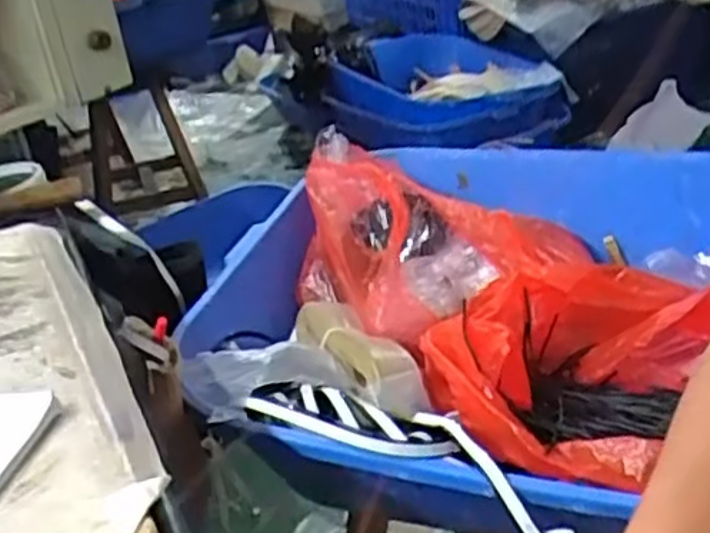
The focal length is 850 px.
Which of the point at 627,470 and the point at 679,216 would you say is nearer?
the point at 627,470

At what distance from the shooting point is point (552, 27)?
2.224 metres

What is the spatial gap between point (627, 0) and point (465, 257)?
1742mm

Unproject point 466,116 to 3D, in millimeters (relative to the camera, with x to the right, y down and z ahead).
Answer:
(267, -359, 2034)

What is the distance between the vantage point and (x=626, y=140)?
2440 millimetres

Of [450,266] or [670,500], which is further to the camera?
[450,266]

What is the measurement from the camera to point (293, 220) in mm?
899

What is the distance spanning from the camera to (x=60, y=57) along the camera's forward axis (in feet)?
3.581

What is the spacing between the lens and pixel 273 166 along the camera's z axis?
2678 mm

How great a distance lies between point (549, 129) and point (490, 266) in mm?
1454

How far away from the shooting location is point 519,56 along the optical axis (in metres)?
2.197

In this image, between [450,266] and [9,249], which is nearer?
[9,249]

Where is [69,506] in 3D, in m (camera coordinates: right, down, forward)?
(-0.127, 0.107, 0.387)

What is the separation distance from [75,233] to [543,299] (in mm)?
428

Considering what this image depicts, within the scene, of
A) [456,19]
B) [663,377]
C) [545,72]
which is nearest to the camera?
[663,377]

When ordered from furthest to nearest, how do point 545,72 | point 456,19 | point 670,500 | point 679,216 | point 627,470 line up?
point 456,19 > point 545,72 > point 679,216 > point 627,470 > point 670,500

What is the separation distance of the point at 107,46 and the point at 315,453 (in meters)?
0.742

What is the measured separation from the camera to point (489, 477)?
22.40 inches

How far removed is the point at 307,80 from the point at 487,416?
6.616 feet

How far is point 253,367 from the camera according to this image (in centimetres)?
65.1

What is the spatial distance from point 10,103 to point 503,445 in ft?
2.572

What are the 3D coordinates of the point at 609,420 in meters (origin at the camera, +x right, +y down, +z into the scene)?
(0.202, 0.123, 0.669)

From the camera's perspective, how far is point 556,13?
223.0 cm
